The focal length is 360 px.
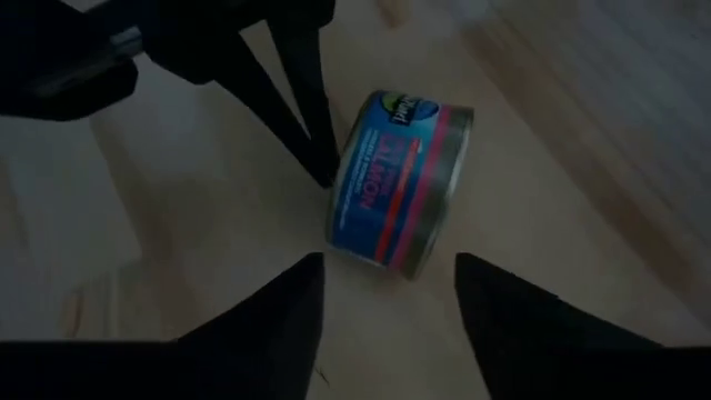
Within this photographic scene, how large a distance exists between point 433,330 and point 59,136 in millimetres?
242

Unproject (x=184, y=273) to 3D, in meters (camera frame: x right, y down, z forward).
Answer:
(-0.091, 0.038, 0.189)

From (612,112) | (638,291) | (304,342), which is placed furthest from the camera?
(612,112)

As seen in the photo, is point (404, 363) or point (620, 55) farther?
point (620, 55)

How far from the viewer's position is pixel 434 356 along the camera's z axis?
0.613ft

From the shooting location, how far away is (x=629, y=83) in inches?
10.87

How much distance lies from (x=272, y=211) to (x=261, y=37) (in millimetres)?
133

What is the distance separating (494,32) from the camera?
0.920 ft

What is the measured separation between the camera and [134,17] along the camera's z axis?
121mm

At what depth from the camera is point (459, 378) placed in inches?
7.25

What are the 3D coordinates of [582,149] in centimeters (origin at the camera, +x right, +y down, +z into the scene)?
(15.6, -3.6, 24.7)

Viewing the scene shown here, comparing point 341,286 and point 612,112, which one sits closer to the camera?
point 341,286

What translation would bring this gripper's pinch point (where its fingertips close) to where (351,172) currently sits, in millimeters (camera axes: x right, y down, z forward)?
(-13, -30, 30)

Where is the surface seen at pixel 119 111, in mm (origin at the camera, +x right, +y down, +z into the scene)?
(-147, -56, 220)

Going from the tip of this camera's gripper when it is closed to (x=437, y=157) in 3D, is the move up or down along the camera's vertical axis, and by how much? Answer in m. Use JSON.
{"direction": "up", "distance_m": 0.035}

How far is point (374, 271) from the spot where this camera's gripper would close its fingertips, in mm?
93

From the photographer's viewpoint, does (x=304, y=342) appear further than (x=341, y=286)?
No

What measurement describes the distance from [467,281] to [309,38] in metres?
0.101

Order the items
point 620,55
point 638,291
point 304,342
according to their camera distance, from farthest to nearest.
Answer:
point 620,55 → point 638,291 → point 304,342

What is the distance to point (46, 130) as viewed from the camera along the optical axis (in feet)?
0.689

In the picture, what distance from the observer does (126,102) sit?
0.731 ft

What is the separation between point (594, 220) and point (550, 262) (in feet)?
0.150

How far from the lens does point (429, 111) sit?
0.480ft

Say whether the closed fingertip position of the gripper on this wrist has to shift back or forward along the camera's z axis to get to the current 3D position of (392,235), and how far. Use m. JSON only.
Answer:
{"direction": "forward", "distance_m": 0.033}

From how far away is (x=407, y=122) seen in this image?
143 mm

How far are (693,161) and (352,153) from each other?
0.267m

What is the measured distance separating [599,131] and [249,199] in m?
0.245
